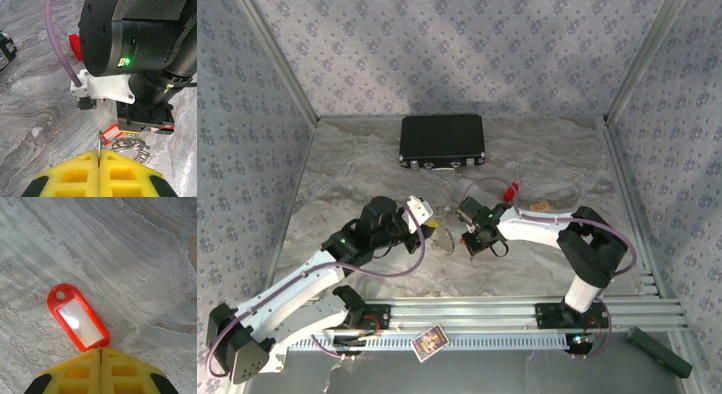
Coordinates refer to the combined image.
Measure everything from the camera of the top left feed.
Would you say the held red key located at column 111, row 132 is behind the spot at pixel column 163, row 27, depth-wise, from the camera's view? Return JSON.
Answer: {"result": true}
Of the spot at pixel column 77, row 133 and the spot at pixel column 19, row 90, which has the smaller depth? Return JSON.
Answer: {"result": "spot at pixel column 77, row 133"}
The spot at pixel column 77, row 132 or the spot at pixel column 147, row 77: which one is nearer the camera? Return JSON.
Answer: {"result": "spot at pixel column 147, row 77"}
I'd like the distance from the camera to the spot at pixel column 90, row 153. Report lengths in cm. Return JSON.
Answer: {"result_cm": 8.5}
